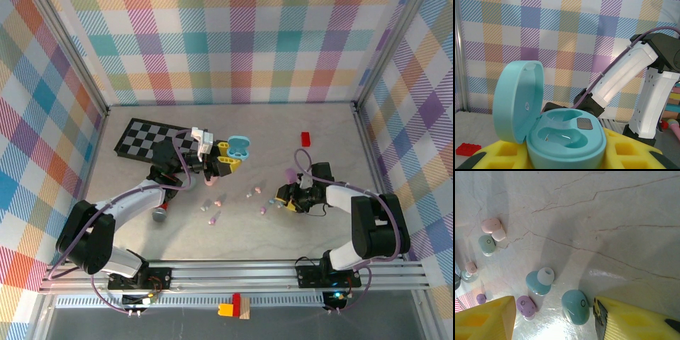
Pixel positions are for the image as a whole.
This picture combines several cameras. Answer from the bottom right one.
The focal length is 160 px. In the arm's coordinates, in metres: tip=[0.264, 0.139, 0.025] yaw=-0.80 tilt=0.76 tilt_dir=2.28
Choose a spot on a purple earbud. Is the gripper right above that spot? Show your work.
Purple earbud: pixel (525, 305)
Spot straight below the gripper: (562, 298)
Offset right in the image ≈ -0.046 m
Offset up in the image ≈ -0.040 m
Image right, in the arm's axes = (cos(yaw), sin(yaw)) = (cos(-0.80), sin(-0.80)) = (0.697, -0.717)
Image up, in the arm's axes = (-sin(yaw), cos(yaw)) = (0.717, 0.697)
Move = offset right * image right + offset up * image up = -0.046 * (0.697, -0.717) + (-0.040) * (0.717, 0.697) = (-0.061, 0.005) m
Target = tip + move = (0.264, 0.139) + (-0.061, 0.005) = (0.203, 0.144) m
Distance to move = sqrt((-0.061)^2 + 0.005^2) = 0.061 m
Lined up (within 0.02 m)? 0.061 >= 0.02, so no
